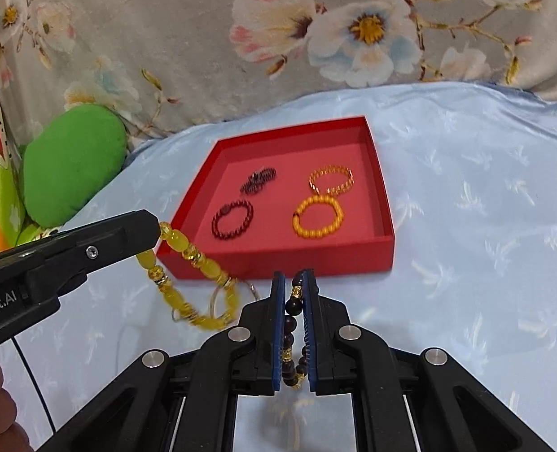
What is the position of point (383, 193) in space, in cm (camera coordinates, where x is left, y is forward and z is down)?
(-10.2, 25.5, -3.1)

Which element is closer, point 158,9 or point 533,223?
point 533,223

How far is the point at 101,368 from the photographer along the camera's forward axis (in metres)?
0.245

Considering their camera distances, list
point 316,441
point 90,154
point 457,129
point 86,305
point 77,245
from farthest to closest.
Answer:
point 90,154 → point 457,129 → point 86,305 → point 316,441 → point 77,245

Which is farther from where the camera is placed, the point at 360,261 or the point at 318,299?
the point at 360,261

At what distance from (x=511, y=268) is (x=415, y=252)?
107 mm

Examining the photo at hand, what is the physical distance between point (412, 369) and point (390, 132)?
0.393m

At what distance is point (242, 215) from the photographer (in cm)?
35.7

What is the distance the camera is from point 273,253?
0.783 ft

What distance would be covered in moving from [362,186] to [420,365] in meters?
0.292

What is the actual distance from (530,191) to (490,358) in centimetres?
23.3

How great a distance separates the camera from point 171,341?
0.838 ft

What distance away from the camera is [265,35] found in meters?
0.431

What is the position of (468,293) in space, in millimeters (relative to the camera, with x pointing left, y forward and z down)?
(-168, 201, 63)

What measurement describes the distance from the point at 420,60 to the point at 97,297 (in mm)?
693

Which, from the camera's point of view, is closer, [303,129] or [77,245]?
[77,245]

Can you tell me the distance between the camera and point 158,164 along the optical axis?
52.1cm

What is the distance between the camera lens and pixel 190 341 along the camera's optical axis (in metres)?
0.251

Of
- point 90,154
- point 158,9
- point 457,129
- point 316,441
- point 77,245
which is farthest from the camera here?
point 90,154

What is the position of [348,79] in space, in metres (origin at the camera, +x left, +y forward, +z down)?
(-0.141, 0.497, -0.298)

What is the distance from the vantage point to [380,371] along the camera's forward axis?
6.2 centimetres

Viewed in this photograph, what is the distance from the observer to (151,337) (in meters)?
0.262

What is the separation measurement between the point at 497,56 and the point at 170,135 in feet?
2.617
